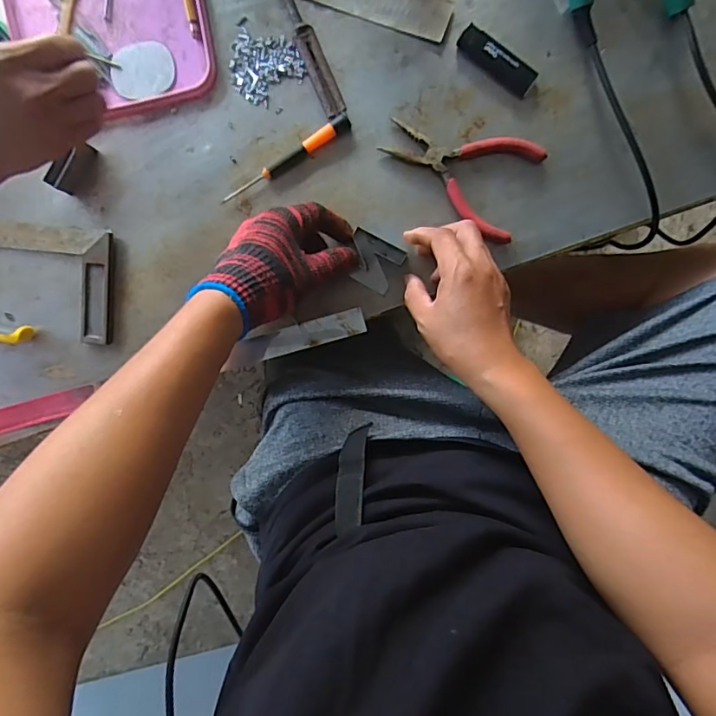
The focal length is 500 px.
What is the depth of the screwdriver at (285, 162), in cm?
47.6
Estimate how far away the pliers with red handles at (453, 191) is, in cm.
46.8
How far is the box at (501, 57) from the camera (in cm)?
46.1
